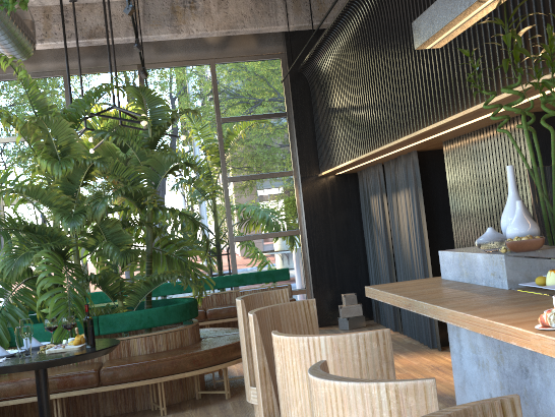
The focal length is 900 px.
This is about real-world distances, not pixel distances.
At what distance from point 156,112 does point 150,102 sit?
0.12 metres

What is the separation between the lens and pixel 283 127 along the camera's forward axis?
12.5 m

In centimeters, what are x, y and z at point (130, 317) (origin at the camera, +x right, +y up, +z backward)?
(-125, -93, -790)

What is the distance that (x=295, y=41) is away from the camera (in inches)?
484

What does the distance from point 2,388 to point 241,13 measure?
19.8ft

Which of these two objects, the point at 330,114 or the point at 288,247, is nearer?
the point at 330,114

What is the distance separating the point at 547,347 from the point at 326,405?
89 cm

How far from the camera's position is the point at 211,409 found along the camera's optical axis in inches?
297

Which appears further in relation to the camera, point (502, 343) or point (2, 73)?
point (2, 73)

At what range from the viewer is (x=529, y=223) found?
3.99m

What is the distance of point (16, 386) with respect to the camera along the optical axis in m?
7.29

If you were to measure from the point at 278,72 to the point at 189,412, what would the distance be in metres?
6.13

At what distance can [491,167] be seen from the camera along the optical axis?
7045mm

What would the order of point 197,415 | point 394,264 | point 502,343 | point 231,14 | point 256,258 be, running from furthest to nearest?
point 256,258
point 231,14
point 394,264
point 197,415
point 502,343

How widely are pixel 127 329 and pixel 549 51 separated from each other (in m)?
4.85

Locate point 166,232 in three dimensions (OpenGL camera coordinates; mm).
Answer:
(-1480, -314, -12266)

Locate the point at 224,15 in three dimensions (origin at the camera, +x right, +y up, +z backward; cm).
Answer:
(-68, 247, -1155)

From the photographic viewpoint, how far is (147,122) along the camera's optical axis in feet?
28.7

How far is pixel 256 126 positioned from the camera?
12430 millimetres

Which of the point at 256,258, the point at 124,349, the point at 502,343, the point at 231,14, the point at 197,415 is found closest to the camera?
the point at 502,343

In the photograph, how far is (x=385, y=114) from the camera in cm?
825

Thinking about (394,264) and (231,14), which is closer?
(394,264)

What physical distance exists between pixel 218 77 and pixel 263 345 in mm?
9160
